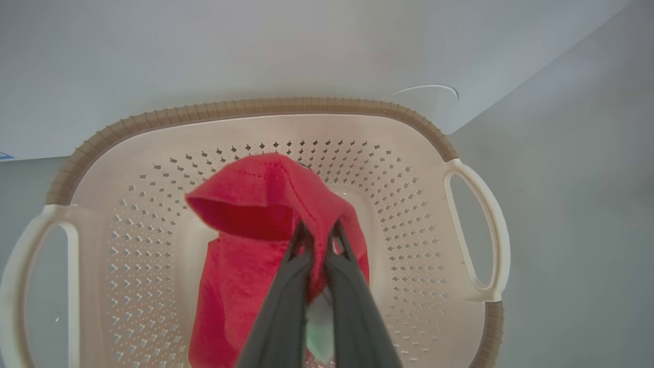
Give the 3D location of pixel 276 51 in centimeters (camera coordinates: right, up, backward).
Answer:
(-3.9, 11.1, -18.7)

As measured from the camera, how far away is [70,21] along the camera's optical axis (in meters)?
0.132

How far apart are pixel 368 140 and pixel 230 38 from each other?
5.32 inches

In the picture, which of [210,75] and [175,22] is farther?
[210,75]

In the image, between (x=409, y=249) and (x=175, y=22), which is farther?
(x=409, y=249)

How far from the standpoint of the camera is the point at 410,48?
20.7 cm

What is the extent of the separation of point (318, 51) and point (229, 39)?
0.219ft

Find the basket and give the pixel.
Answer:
(245, 109)

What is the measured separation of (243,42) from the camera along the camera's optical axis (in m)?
0.173

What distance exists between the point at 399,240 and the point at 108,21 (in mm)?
263

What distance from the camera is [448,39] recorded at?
203 millimetres

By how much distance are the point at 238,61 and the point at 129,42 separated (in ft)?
0.231

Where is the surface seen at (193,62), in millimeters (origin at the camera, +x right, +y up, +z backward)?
(-101, 102, -182)

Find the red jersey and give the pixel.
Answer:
[255,200]

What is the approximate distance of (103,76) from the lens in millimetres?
177

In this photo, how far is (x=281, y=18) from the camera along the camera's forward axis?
6.27 inches

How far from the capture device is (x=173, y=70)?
0.185 metres

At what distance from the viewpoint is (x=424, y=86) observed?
27.0 centimetres

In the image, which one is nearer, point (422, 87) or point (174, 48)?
point (174, 48)
